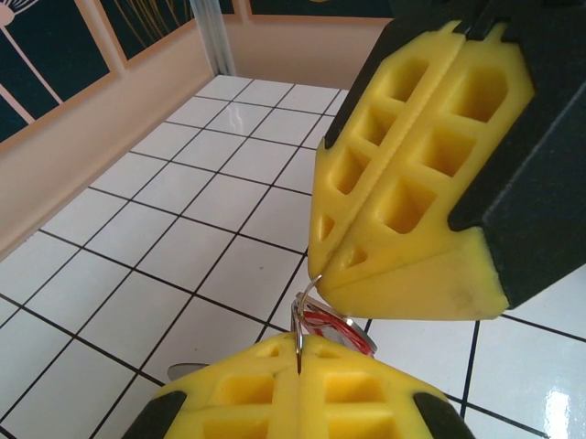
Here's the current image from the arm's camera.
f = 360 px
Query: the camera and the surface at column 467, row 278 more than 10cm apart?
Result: No.
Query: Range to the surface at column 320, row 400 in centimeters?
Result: Around 6.2cm.
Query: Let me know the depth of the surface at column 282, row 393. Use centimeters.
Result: Around 6.4cm.
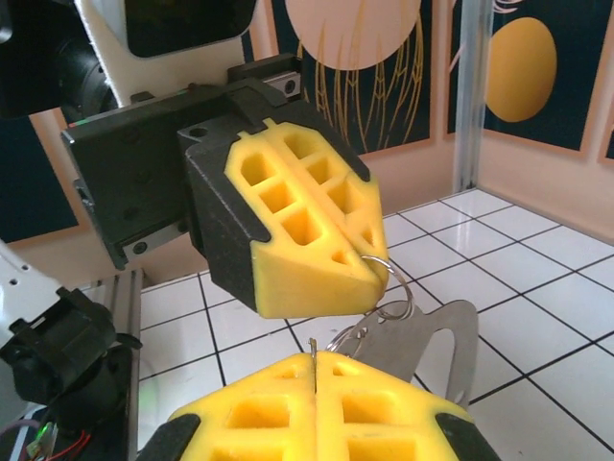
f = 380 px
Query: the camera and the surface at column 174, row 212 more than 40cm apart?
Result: No.
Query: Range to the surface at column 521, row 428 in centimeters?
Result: Around 35.1cm.
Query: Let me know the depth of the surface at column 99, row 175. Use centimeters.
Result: Around 11.7cm.
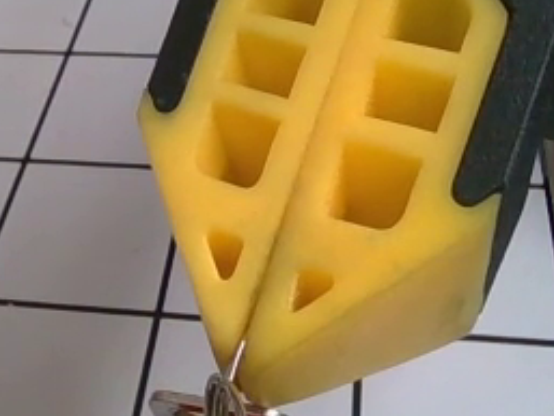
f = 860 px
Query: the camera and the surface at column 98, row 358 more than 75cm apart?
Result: No.
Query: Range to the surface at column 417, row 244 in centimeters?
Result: Around 10.7cm.
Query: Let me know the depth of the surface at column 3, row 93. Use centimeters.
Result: Around 54.2cm.
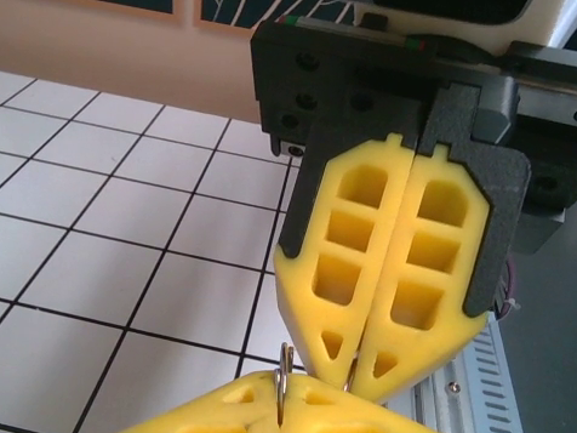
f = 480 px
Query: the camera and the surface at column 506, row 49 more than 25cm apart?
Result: No.
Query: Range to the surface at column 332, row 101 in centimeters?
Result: Around 13.9cm.
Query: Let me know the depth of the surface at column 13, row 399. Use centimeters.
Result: Around 33.3cm.
